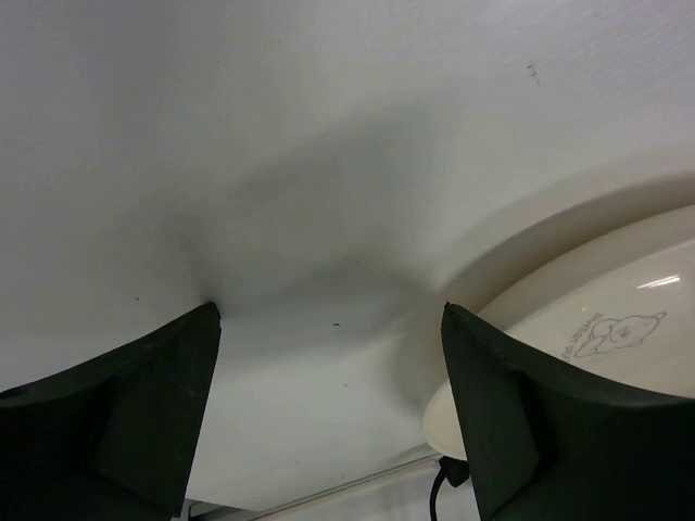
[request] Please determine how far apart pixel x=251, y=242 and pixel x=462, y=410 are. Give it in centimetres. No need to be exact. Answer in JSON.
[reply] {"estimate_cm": 8}
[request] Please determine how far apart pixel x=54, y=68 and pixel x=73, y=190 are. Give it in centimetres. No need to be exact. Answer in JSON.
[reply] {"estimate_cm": 3}
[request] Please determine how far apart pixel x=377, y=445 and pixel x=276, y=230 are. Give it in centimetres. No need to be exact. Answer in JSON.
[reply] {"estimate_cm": 19}
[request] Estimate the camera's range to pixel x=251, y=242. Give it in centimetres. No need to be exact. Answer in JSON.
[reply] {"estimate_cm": 12}
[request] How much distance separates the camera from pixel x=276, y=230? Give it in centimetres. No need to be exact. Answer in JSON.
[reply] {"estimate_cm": 12}
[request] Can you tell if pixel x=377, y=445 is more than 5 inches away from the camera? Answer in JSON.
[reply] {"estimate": true}
